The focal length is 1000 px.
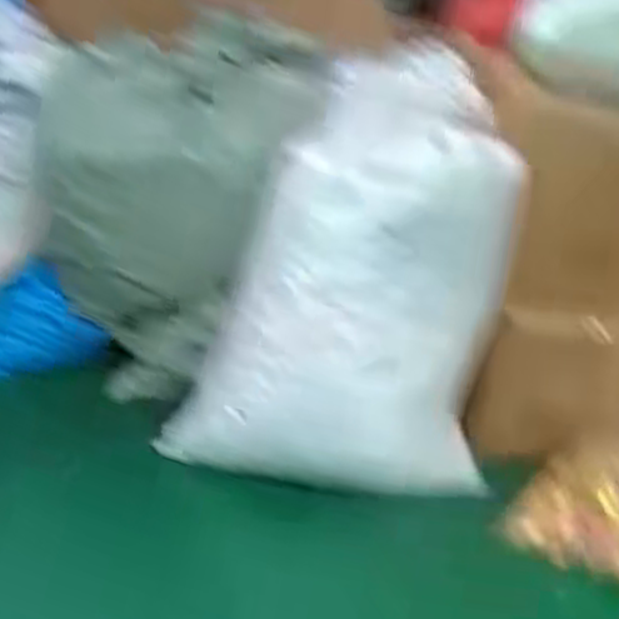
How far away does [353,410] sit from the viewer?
5.849 feet

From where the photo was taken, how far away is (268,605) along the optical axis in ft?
6.590

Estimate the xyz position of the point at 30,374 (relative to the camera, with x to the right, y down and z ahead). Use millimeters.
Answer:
(-589, 142, 2138)

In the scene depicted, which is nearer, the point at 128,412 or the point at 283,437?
the point at 283,437

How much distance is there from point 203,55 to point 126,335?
1.838 ft

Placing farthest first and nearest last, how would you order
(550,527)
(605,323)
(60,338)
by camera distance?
(60,338) → (605,323) → (550,527)

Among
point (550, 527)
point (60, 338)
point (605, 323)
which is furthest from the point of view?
point (60, 338)

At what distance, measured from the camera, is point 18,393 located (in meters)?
2.158

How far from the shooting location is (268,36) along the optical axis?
198.8 centimetres

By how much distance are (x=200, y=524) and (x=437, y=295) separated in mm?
679

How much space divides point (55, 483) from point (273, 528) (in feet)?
1.492

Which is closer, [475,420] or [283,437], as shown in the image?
[283,437]

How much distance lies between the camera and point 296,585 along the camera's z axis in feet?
6.548

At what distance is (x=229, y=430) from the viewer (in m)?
1.842

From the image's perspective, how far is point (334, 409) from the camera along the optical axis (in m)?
1.790

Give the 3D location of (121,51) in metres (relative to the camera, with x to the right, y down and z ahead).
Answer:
(-0.355, -0.483, 1.992)

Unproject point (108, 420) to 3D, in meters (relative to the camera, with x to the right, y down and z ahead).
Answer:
(-0.413, 0.231, 2.057)

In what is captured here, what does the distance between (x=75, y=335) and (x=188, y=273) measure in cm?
34.8

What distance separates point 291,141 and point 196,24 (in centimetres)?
30.8

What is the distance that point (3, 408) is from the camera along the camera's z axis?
2.105 meters

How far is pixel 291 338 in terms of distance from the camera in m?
1.765

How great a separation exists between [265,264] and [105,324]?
0.462 m
